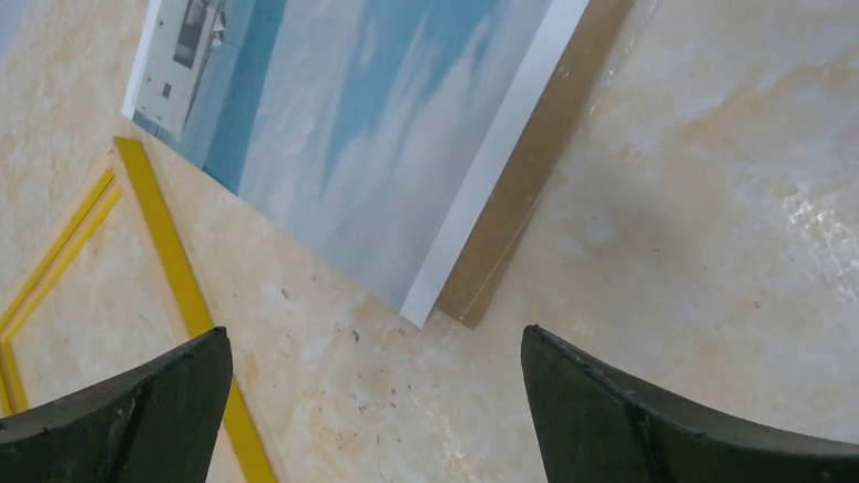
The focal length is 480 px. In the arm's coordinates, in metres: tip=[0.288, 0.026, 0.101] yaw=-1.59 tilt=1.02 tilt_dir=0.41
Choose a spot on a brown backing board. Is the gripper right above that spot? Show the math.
Brown backing board: pixel (523, 188)
Where the gripper would land: (482, 317)
Offset right in the image ≈ 0.020 m
Offset up in the image ≈ 0.056 m
Image right, in the arm's axes = (cos(yaw), sin(yaw)) = (cos(-1.59), sin(-1.59)) = (-0.019, -1.000)
Image up, in the arm's axes = (-sin(yaw), cos(yaw)) = (1.000, -0.019)
Move = offset right × image right + offset up × image up = 0.020 × (-0.019, -1.000) + 0.056 × (1.000, -0.019) = (0.056, -0.021) m
Target = tip + move = (0.288, 0.026) + (0.056, -0.021) = (0.344, 0.005) m
Distance to move = √(0.056² + (-0.021)²) = 0.060 m
Lined up (within 0.02 m)? 0.060 ≥ 0.02, so no
